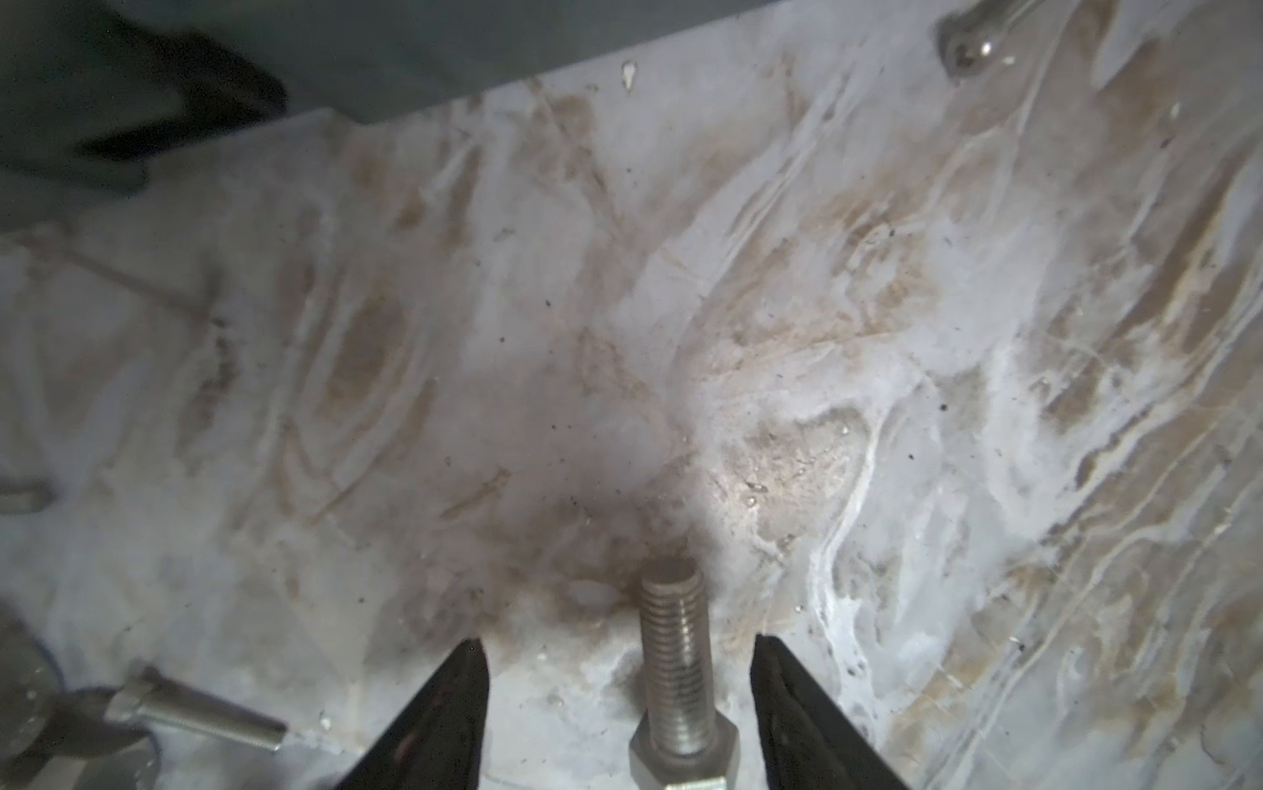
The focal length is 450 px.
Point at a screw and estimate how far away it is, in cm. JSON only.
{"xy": [673, 615], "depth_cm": 9.7}
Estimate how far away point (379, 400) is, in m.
0.094
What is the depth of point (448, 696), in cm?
7.7
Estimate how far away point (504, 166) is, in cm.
8.5
